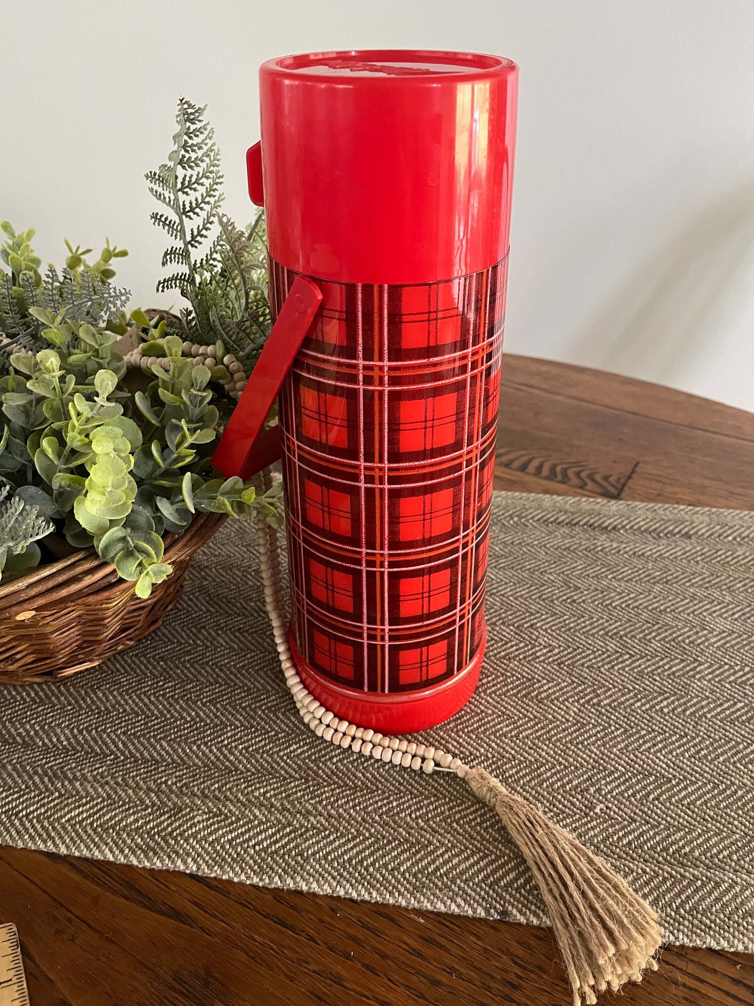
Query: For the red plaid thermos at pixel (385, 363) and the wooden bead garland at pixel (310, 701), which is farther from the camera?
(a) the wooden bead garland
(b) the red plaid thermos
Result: (a)
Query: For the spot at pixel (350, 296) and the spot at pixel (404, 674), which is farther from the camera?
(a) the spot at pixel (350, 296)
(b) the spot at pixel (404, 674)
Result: (b)
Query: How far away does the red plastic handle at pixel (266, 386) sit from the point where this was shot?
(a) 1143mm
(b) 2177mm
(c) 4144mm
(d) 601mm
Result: (d)
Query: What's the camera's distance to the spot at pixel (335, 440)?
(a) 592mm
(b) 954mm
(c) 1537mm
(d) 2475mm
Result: (a)
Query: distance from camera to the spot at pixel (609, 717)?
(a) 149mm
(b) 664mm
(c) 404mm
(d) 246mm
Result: (b)
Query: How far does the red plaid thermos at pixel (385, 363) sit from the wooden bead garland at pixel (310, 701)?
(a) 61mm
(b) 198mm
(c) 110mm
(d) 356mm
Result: (b)
